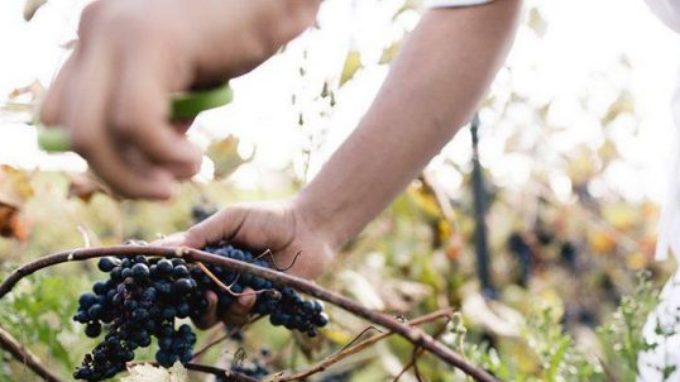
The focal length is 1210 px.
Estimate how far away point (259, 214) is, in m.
1.02
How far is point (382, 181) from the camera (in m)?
1.06
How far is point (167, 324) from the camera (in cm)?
91.9
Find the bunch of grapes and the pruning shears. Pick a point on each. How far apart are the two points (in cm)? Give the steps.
Bunch of grapes: pixel (171, 300), depth: about 90.5 cm
Pruning shears: pixel (177, 111), depth: about 67.4 cm
Difference in the image plane: about 11.4 cm
Depth difference = 90.5 - 67.4 = 23.1 cm
Distance = sqrt(difference in the image plane^2 + depth difference^2) = sqrt(11.4^2 + 23.1^2) = 25.8 cm
